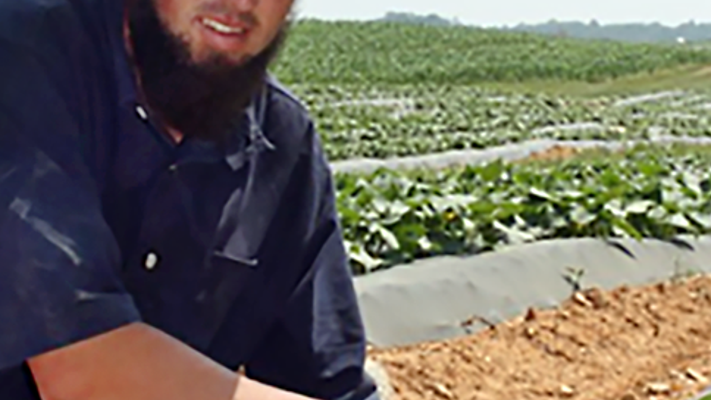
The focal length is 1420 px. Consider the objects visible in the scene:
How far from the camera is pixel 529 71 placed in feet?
152

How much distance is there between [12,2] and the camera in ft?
8.02

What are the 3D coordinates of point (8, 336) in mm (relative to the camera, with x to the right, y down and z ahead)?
(-543, 212, 2217)

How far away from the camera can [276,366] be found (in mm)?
2924

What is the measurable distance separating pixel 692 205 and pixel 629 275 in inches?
66.6

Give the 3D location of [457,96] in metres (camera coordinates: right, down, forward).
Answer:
(2.40, -2.43, 33.29)

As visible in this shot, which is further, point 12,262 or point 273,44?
point 273,44

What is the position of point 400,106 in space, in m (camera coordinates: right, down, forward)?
(0.92, -1.91, 29.03)

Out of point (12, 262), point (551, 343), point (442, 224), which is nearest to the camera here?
point (12, 262)

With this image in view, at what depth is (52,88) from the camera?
2.36m

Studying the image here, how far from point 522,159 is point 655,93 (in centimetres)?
2347

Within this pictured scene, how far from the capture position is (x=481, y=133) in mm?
22290

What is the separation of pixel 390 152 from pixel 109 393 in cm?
1645

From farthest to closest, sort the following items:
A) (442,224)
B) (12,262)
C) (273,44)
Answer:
1. (442,224)
2. (273,44)
3. (12,262)

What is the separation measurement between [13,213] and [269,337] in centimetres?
82

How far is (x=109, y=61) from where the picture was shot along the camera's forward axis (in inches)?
99.4

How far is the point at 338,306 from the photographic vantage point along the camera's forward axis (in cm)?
291

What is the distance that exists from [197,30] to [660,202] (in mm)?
7398

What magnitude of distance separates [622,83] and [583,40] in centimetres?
1940

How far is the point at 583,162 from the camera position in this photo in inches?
608

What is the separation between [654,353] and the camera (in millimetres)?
6671

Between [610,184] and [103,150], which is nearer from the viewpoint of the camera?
[103,150]

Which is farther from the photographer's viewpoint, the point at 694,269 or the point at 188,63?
the point at 694,269
